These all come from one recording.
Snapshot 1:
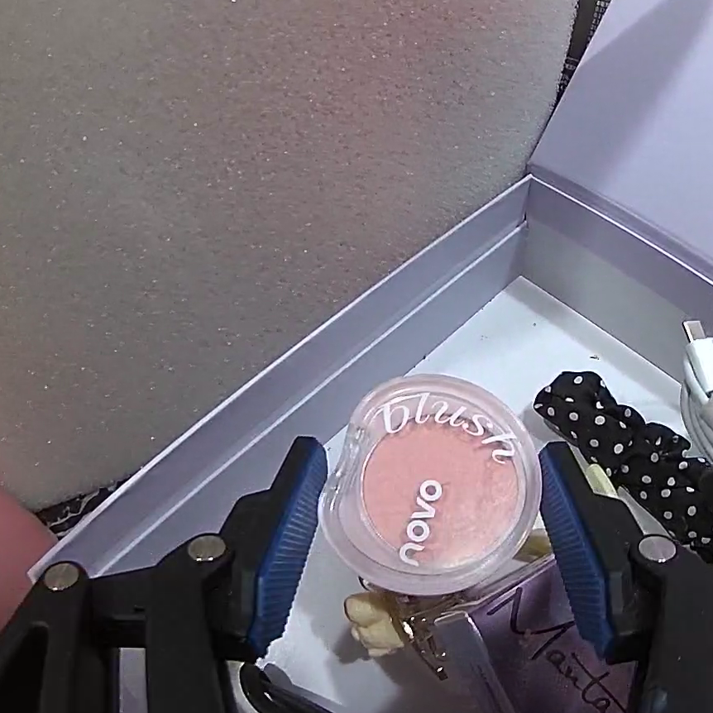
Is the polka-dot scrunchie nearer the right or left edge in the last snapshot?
Right.
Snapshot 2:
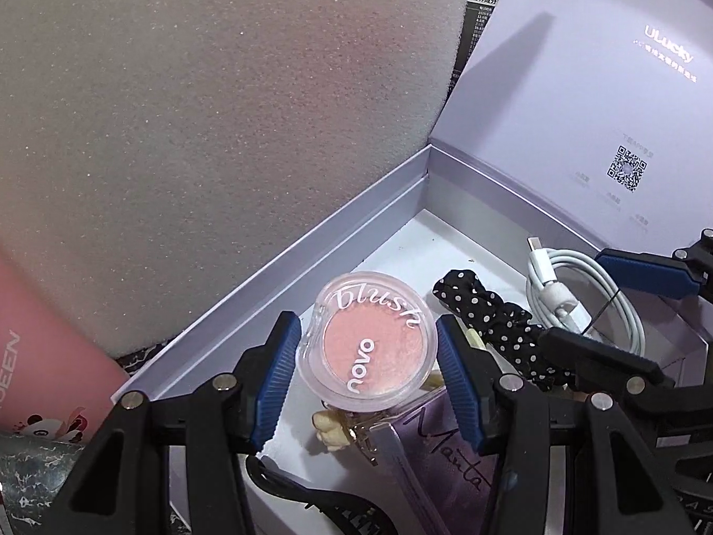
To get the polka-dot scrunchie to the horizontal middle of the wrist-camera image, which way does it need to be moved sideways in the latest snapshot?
Left.
